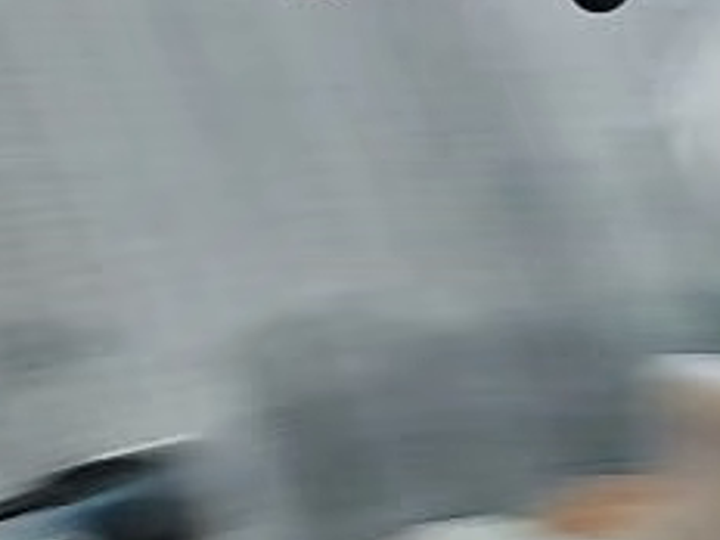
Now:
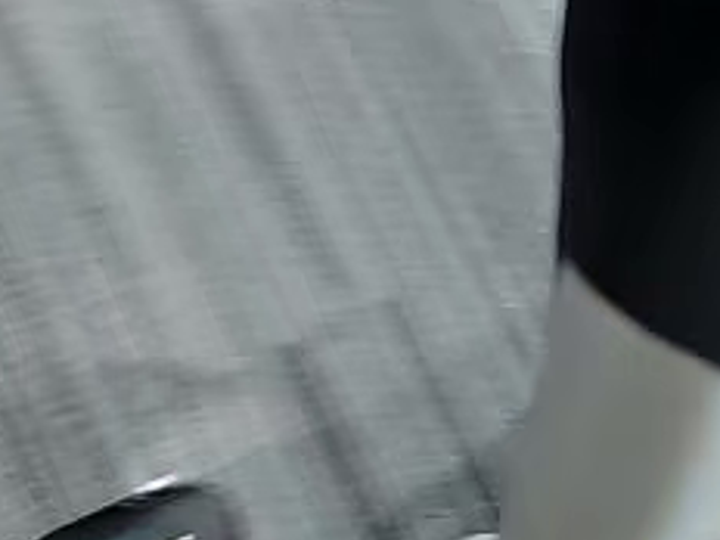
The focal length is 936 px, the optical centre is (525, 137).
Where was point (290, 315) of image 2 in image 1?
[265, 299]
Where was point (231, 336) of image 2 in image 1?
[206, 315]
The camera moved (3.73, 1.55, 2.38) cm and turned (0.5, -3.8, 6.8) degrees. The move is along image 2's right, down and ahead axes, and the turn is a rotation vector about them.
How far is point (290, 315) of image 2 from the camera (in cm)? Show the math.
In image 1: (265, 299)
Lens distortion: small
Without the rotation = (265, 299) rotated by (-0.5, 3.8, -6.8) degrees = (351, 330)
Shift in x = 351 − 290 = 61 px
Pixels from centre = 351 − 525 = -174 px
Depth = (focal length × move right − pixels from centre × move ahead) / shift = (936 × 3.73 − (-174) × 2.38) / 61 = (3491.28 − (-414.12)) / 61 = 3905.4 / 61 = 64.0 cm
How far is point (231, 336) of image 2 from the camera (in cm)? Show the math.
In image 1: (206, 315)
Lens distortion: small
Without the rotation = (206, 315) rotated by (-0.5, 3.8, -6.8) degrees = (296, 352)
Shift in x = 296 − 231 = 65 px
Pixels from centre = 296 − 525 = -229 px
Depth = (focal length × move right − pixels from centre × move ahead) / shift = (936 × 3.73 − (-229) × 2.38) / 65 = (3491.28 − (-545.02)) / 65 = 4036.3 / 65 = 62.1 cm
